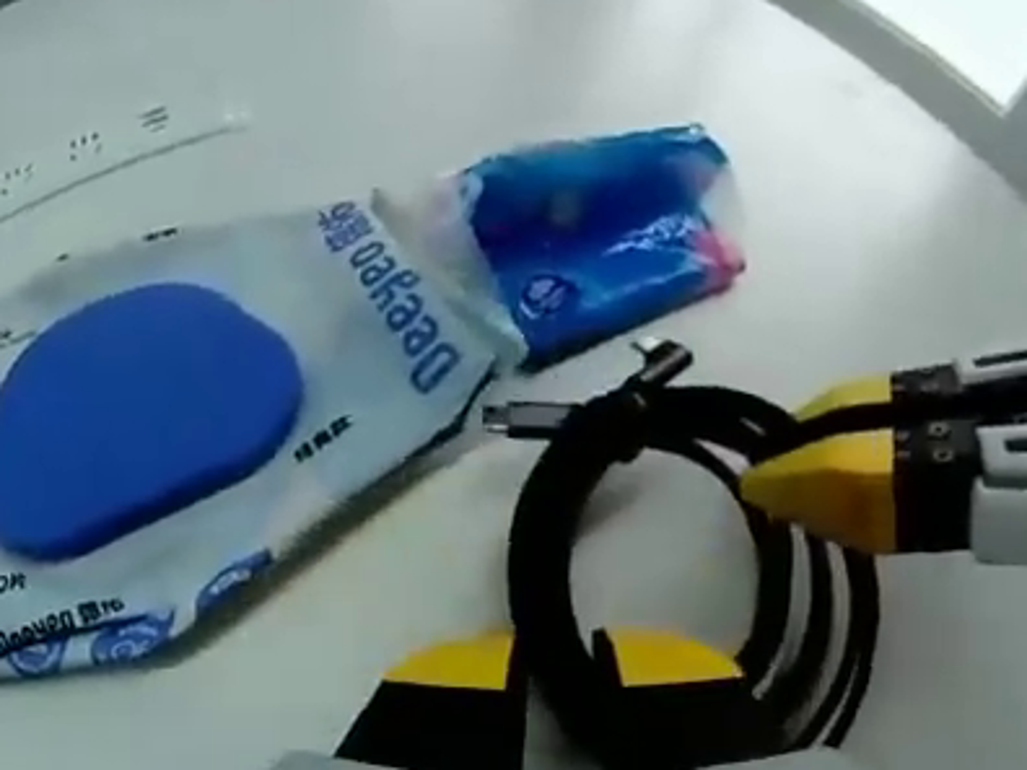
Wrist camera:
(1) Does moving the blue plastic tissue packet at column 597, row 237 a short way to the right in the image take it farther from the wet-wipe packet at column 395, row 366? Format: JSON
Solution: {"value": "yes"}
(2) Explaining to a person looking back at the camera: is the wet-wipe packet at column 395, row 366 on their right or left relative to the blue plastic tissue packet at column 597, row 237? Format: JSON
Solution: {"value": "right"}
